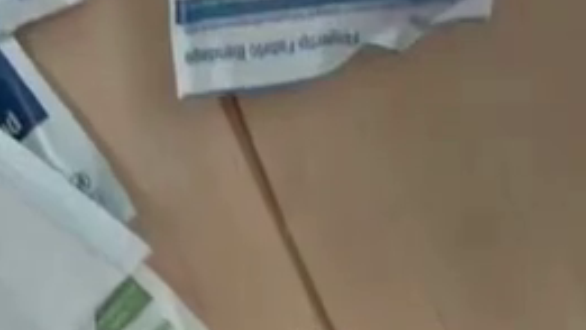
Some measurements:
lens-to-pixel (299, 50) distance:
129 millimeters.
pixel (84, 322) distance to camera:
125 millimeters.
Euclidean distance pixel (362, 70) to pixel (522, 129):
29 millimeters.
